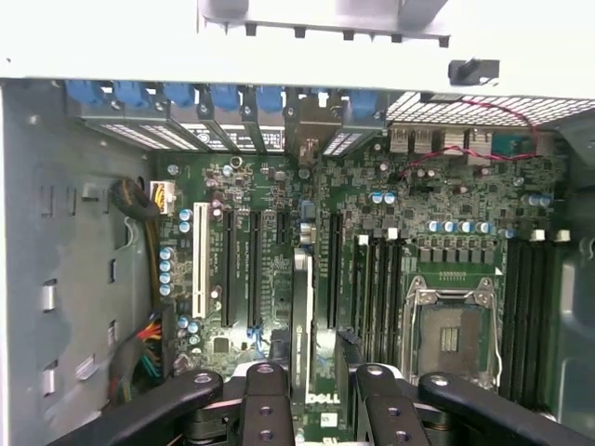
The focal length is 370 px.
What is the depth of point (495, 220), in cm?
29.0
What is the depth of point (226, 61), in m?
0.13
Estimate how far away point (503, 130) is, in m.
0.26
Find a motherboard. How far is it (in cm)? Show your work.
Pixel: (385, 243)
Edges: (162, 301), (543, 271)
Size in pixels = √((543 − 162)² + (301 − 271)²) = 382 px
Real size ≈ 30.2 cm
Depth = focal length × real size / size in pixels = 370 × 30.2 / 382 = 29.3 cm
